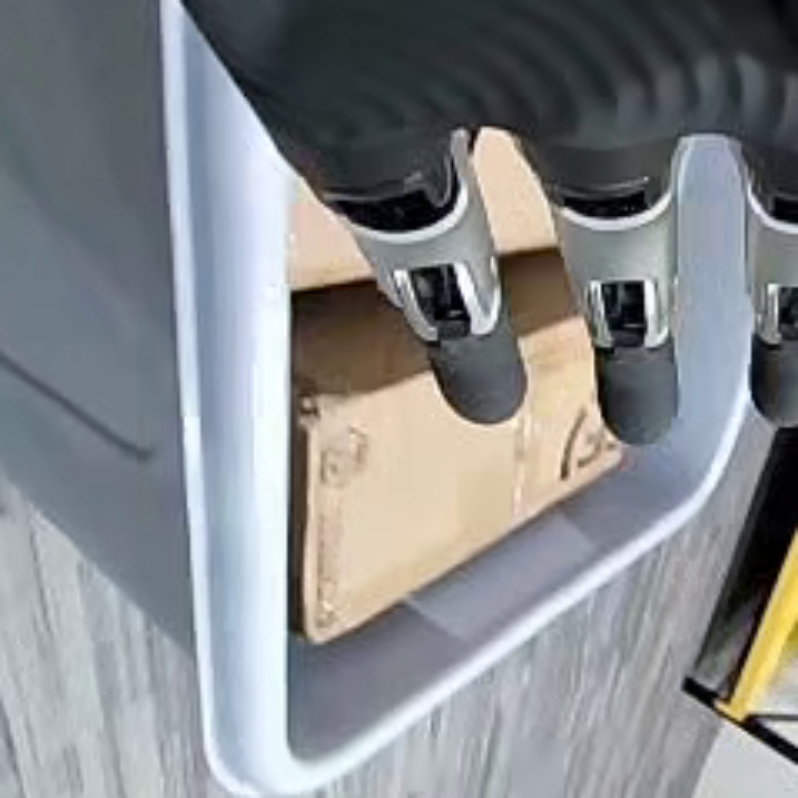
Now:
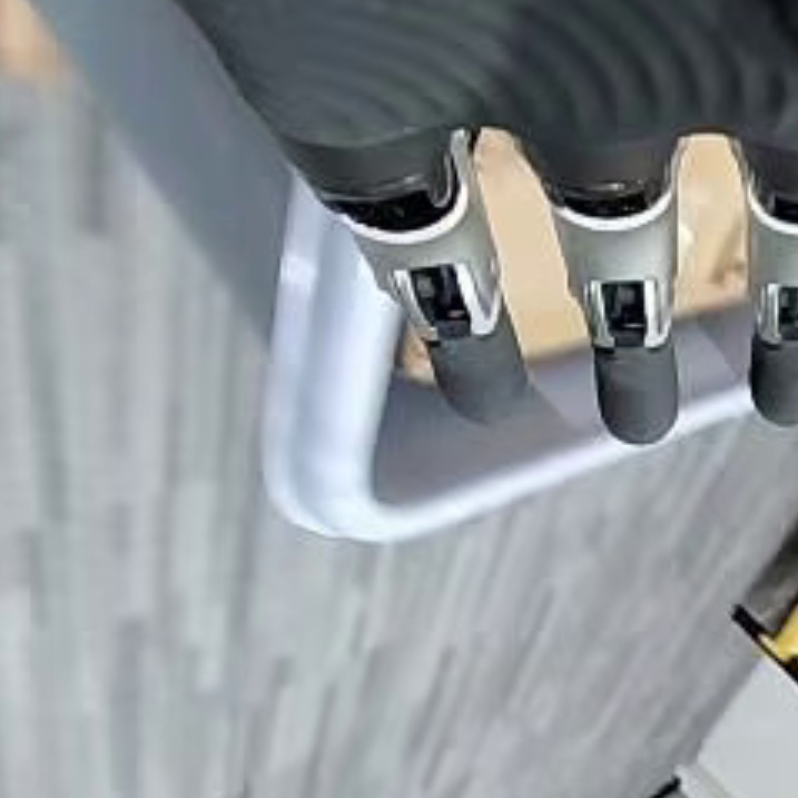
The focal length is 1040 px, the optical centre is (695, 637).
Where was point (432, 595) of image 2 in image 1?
[384, 746]
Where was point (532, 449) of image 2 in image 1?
[428, 668]
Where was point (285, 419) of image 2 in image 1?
[208, 723]
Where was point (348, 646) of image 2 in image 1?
out of view
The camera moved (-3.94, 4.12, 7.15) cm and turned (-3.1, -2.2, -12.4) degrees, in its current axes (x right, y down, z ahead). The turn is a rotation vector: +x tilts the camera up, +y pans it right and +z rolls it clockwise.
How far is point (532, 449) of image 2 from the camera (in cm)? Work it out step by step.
In image 1: (428, 668)
Lens distortion: small
With the camera's turn undone = (428, 668) rotated by (3.1, 2.2, 12.4) degrees = (475, 559)
Disparity in y = 559 - 449 = 110 px
Pixels from centre = 559 - 637 = -78 px
Depth = (focal length * move down - pixels from centre * move ahead) / disparity = (1040 * 4.12 - (-78) * 7.15) / 110 = (4284.8 - (-557.7)) / 110 = 4842.5 / 110 = 44.0 cm
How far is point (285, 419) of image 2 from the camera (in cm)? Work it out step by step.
In image 1: (208, 723)
Lens distortion: small
With the camera's turn undone = (208, 723) rotated by (3.1, 2.2, 12.4) degrees = (255, 566)
Disparity in y = 566 - 419 = 147 px
Pixels from centre = 566 - 637 = -71 px
Depth = (focal length * move down - pixels from centre * move ahead) / disparity = (1040 * 4.12 - (-71) * 7.15) / 147 = (4284.8 - (-507.65)) / 147 = 4792.45 / 147 = 32.6 cm
